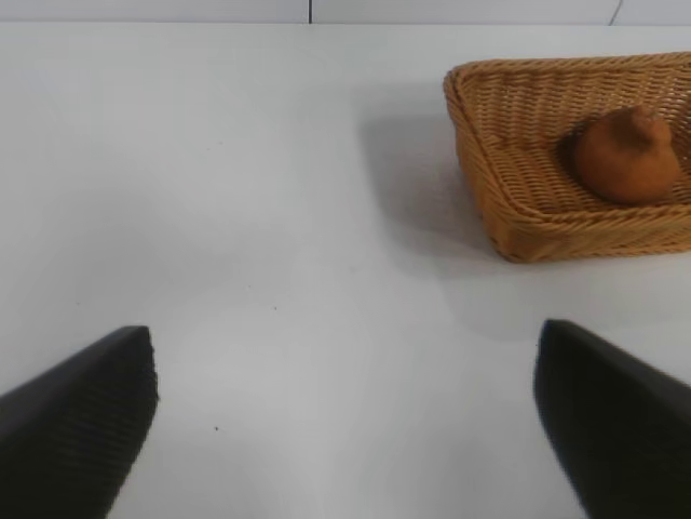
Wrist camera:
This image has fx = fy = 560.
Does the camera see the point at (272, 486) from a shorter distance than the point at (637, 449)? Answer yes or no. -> No.
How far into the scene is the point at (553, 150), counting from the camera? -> 540 mm.
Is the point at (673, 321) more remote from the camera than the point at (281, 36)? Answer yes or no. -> No.
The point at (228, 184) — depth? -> 495 mm.
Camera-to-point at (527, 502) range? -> 341 mm.
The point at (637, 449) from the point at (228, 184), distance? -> 444 mm.
